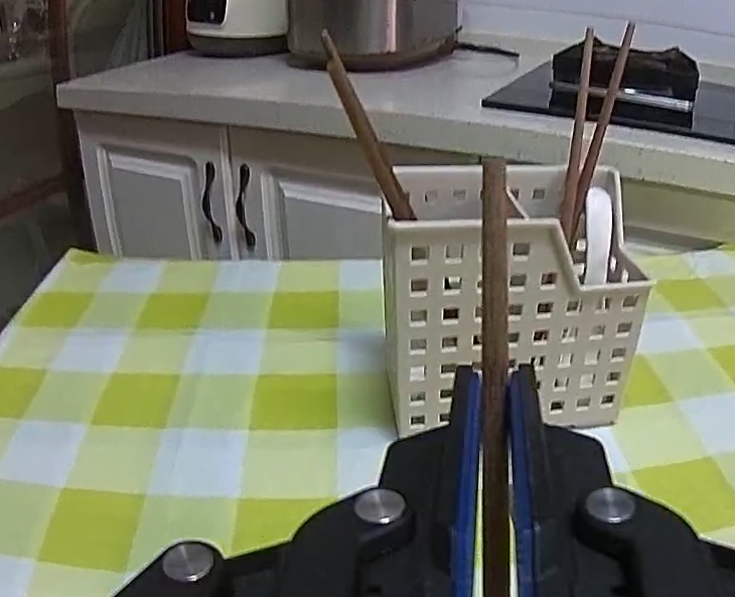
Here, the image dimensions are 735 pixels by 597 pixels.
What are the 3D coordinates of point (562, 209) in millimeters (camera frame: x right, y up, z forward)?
(118, 54, 362)

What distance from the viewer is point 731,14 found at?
93.9 cm

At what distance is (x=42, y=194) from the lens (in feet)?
3.96

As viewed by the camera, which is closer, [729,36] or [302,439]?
[302,439]

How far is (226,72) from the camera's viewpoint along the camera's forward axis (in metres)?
0.99

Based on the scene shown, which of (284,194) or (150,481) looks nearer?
(150,481)

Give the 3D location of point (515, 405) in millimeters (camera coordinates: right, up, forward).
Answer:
(26, -19, 107)

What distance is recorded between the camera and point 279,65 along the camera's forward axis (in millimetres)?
1041

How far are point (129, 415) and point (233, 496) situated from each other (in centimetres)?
10.6

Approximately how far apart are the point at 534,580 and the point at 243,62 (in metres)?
1.14

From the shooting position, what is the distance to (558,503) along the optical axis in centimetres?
8.2

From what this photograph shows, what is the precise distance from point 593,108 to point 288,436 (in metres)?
0.58

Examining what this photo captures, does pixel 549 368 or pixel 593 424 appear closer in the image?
pixel 549 368

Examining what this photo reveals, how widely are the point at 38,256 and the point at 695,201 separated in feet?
4.11

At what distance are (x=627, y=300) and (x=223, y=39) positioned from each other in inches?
39.60

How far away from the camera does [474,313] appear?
319 millimetres

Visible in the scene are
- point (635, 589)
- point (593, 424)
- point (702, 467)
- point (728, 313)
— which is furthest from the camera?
point (728, 313)

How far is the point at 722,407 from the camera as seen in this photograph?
37.5 centimetres

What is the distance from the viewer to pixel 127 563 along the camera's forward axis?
292mm

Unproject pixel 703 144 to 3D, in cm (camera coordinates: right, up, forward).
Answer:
(37.5, 17.1, 61.2)

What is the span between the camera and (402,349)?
32.7 centimetres

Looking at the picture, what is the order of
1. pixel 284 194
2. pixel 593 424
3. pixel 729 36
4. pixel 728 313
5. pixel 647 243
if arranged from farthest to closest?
pixel 729 36 > pixel 284 194 > pixel 647 243 > pixel 728 313 > pixel 593 424

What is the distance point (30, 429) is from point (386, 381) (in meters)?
0.26
